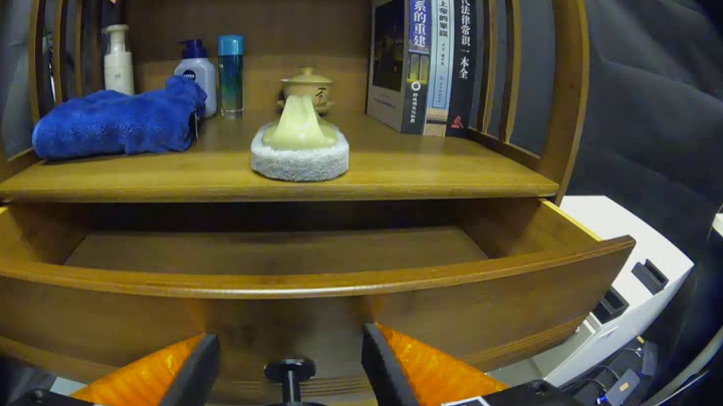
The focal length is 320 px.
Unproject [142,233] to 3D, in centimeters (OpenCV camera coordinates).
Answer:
(-25.5, 4.3, 31.6)

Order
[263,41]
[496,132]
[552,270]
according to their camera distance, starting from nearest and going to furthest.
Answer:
1. [552,270]
2. [496,132]
3. [263,41]

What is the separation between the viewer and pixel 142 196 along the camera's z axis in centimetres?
19.4

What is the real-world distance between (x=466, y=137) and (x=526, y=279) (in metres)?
0.33

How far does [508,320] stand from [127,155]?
1.167 feet

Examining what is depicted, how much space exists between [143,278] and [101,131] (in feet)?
0.70

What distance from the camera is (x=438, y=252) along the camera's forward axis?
14.29 inches

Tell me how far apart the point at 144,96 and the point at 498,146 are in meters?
0.41

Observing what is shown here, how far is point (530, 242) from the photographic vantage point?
294mm

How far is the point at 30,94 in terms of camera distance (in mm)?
197

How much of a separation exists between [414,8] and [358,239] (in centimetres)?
34.2

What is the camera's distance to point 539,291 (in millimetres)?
170

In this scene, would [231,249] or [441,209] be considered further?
[441,209]

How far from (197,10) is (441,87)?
1.410ft

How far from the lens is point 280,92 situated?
1.696ft

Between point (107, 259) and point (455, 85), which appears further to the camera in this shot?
point (455, 85)

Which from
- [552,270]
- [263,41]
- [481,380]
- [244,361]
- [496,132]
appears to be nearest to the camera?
[481,380]

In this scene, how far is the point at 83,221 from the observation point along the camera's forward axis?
285mm

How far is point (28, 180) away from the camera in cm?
16.9

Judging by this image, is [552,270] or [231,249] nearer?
[552,270]

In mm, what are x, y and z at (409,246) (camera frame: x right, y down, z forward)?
(56, 56, 368)

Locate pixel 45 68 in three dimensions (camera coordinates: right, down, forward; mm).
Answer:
(-363, -192, 207)

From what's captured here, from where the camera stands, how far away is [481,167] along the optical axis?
307 mm
